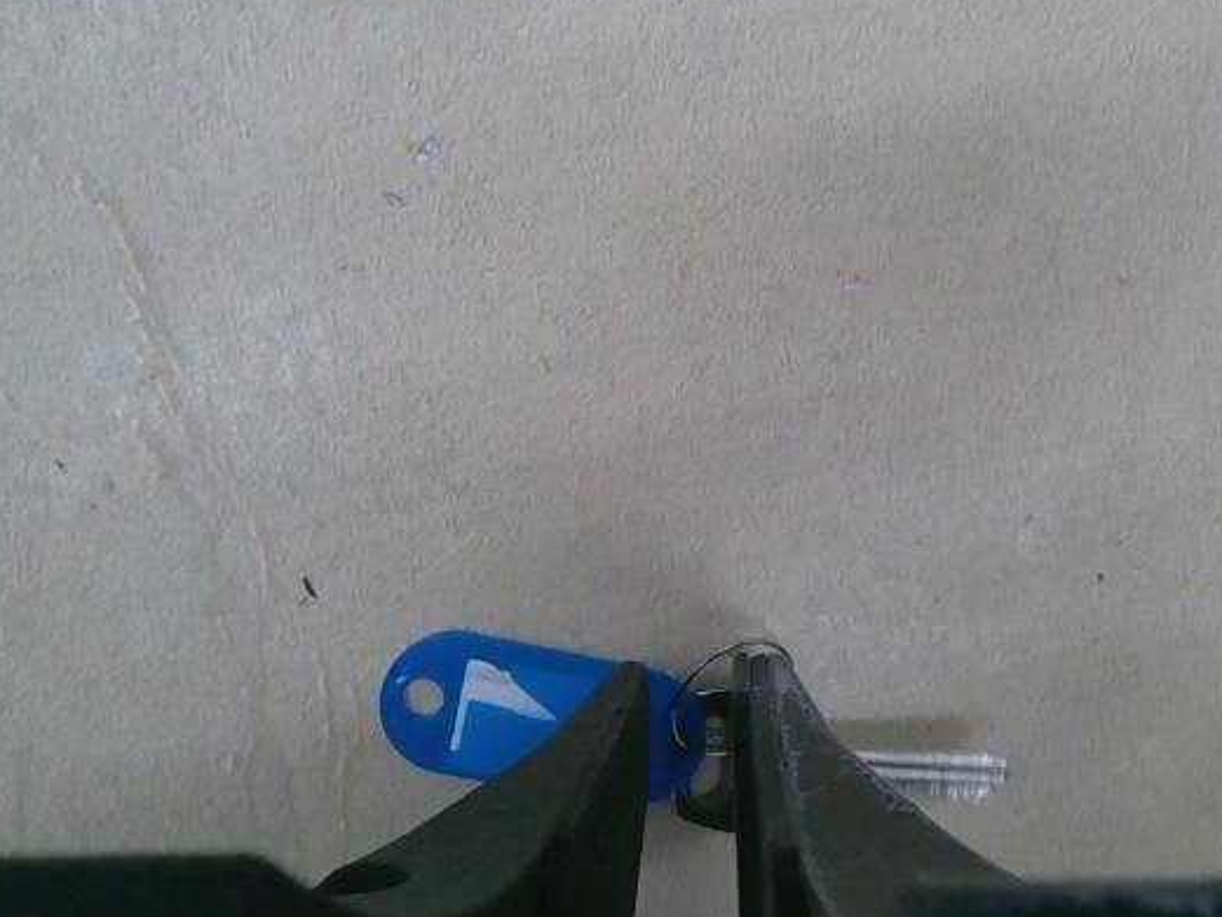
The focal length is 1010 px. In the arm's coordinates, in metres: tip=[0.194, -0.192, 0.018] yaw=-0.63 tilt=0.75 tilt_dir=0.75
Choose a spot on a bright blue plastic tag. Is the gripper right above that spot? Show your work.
Bright blue plastic tag: at (477, 700)
Going straight down, the gripper lands at: (697, 653)
Offset right in the picture ≈ -0.033 m
Offset up in the picture ≈ -0.004 m
Picture right, in the arm's axes = (cos(yaw), sin(yaw)) = (cos(-0.63), sin(-0.63)) = (0.808, -0.589)
Picture up, in the arm's axes = (-sin(yaw), cos(yaw)) = (0.589, 0.808)
Move = offset right · picture right + offset up · picture up = -0.033 · (0.808, -0.589) + (-0.004) · (0.589, 0.808) = (-0.029, 0.016) m
Goal = tip + move = (0.194, -0.192) + (-0.029, 0.016) = (0.165, -0.176) m
Distance to move = √((-0.029)² + 0.016²) = 0.033 m
Lined up (within 0.02 m)? 0.033 ≥ 0.02, so no
